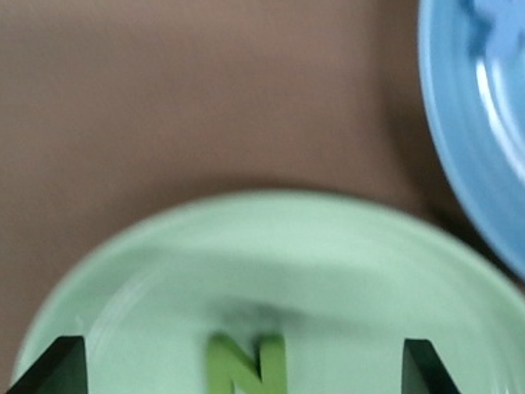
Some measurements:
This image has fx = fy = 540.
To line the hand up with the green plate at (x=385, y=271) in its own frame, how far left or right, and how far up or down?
Right by 4.8 cm and up by 2.3 cm.
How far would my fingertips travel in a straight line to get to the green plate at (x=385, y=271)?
Approximately 5.9 cm.
